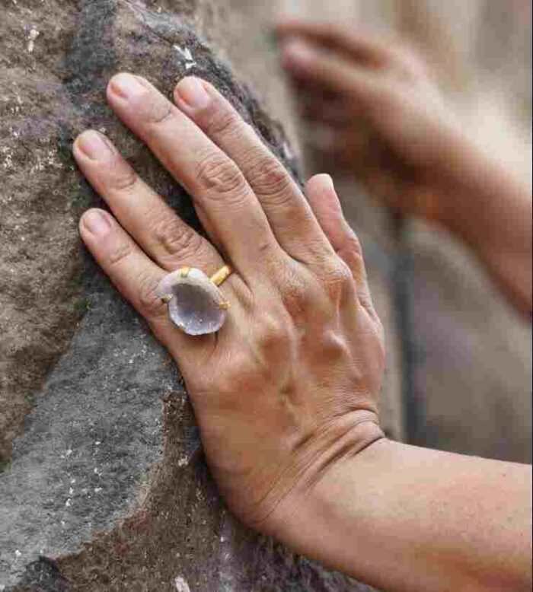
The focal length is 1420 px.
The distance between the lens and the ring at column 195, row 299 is 54.3 cm.
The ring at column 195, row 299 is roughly 2.8 cm across.
